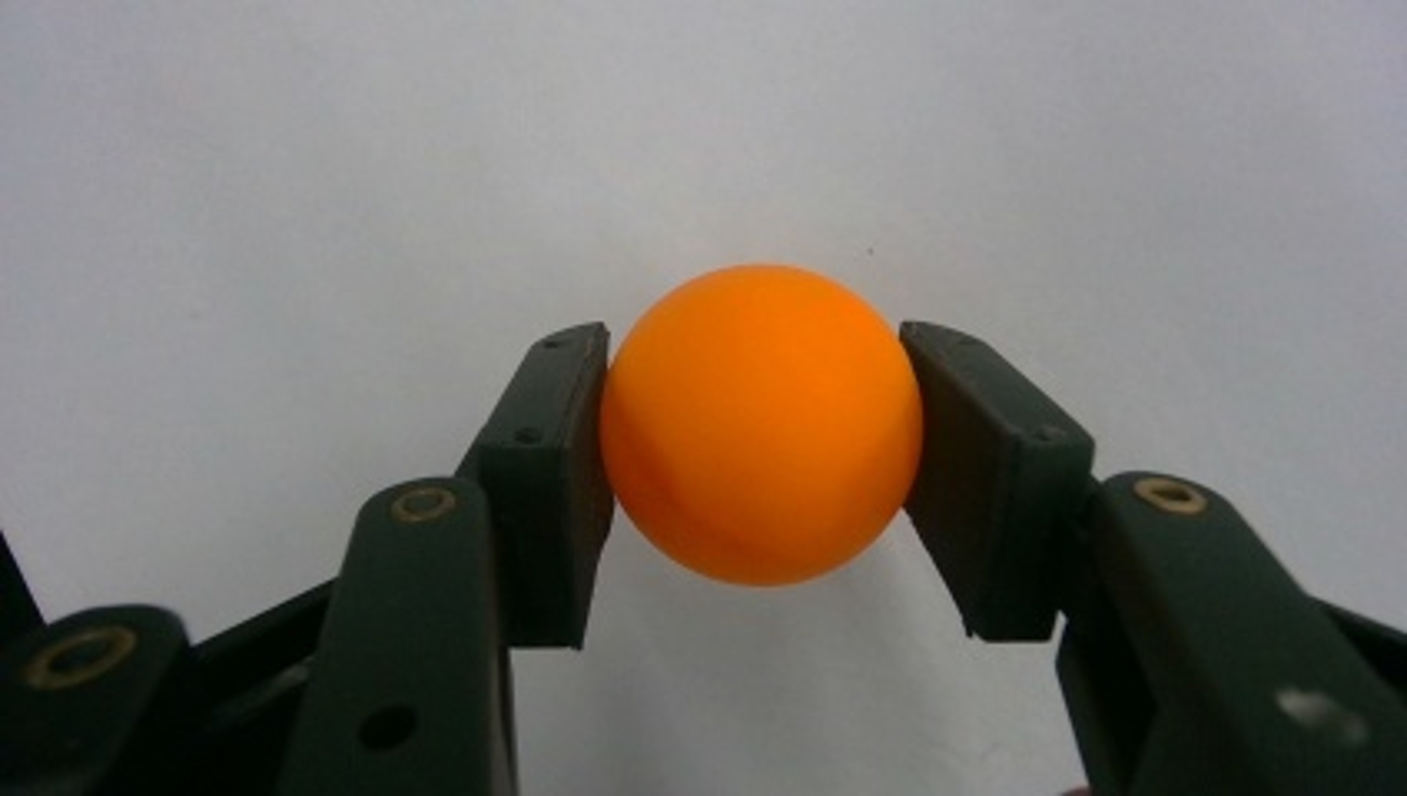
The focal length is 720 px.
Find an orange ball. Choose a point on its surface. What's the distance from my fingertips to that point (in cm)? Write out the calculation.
Where the fingertips would meet: at (759, 439), depth ~ 11.2 cm
Orange ball: at (758, 402), depth ~ 8.7 cm
Forward = object depth - fingertip depth = 8.7 - 11.2 = -2.5 cm
Right of the fingertips ~ -0.2 cm
Down from the fingertips ~ -0.6 cm
Distance = sqrt(forward**2 + right**2 + down**2) = sqrt((-2.5)**2 + (-0.2)**2 + (-0.6)**2) = 2.6 cm
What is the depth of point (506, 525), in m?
0.08
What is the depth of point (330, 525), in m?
0.15
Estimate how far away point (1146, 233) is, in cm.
14.8
